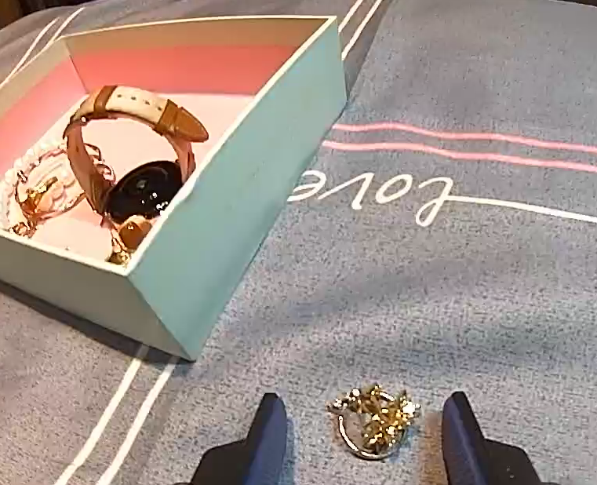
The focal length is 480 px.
**Question:** Can you tell how far the spot at pixel (395, 366) is from the camera?
**Answer:** ~5.1 inches

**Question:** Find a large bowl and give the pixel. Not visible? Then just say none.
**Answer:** none

**Question:** The spot at pixel (49, 68) and the spot at pixel (269, 465): which one is nearer to the camera?
**Answer:** The spot at pixel (269, 465)

**Question:** Any box in view? Return a boolean.
**Answer:** True

